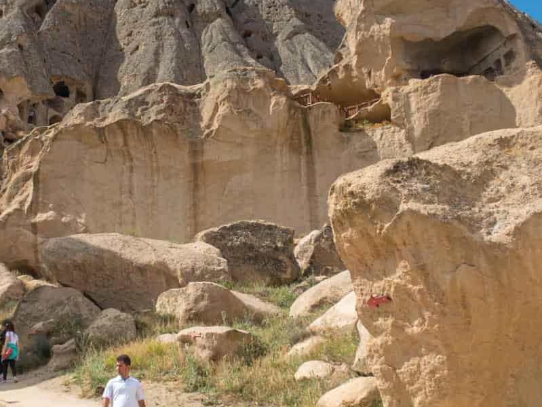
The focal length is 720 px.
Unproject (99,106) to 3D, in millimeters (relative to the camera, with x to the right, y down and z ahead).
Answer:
(-5327, -3003, 21705)

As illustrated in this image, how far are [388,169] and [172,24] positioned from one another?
40.0 metres

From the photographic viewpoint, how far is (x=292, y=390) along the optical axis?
814cm

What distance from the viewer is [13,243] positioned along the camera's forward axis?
1905 cm

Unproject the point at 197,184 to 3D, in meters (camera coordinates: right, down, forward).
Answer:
(-2.18, -0.55, 20.93)

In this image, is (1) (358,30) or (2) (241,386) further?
(1) (358,30)

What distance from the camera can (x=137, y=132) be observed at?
20915mm

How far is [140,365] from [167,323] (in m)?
2.40

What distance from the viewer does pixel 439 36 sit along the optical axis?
21.6m

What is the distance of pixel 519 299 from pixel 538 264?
27cm

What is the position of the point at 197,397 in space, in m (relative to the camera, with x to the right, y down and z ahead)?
(-0.88, 2.28, 8.56)

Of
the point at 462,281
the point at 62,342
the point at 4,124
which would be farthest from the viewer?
the point at 4,124

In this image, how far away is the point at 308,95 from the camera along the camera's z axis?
24.2 m

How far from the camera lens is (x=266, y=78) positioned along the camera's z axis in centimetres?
2169

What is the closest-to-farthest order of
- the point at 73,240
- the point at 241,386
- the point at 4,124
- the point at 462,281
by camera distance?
the point at 462,281 < the point at 241,386 < the point at 73,240 < the point at 4,124

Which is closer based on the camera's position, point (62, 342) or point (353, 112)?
point (62, 342)

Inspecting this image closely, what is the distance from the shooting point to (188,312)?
476 inches

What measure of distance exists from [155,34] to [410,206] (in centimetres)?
3985

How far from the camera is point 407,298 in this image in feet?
17.4

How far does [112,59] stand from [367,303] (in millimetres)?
41040

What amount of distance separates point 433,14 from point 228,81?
251 inches

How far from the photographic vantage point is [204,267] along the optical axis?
15.4 metres

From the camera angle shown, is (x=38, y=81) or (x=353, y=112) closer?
(x=353, y=112)
